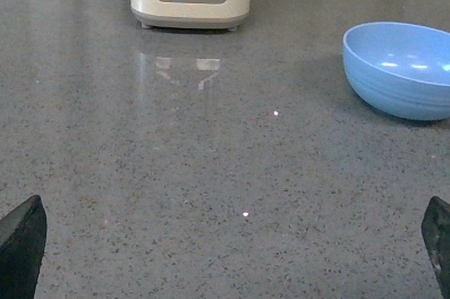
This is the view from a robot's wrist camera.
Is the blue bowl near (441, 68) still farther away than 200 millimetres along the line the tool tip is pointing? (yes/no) yes
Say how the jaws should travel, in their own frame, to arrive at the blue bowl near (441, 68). 246 millimetres to the right, 113 millimetres down and 337 millimetres forward
